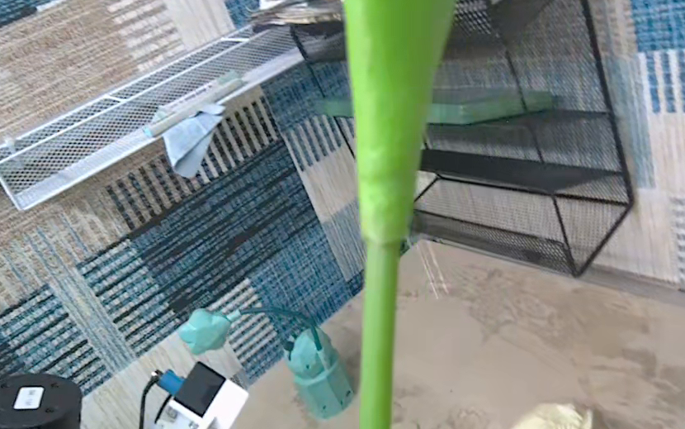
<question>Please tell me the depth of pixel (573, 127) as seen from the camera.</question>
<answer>24.7 in.</answer>
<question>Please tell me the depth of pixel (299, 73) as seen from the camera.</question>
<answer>33.2 in.</answer>
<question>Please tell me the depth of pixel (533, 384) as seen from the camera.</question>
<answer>22.9 in.</answer>
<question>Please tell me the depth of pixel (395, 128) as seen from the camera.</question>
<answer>3.1 in.</answer>
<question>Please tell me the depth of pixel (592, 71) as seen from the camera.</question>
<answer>22.7 in.</answer>
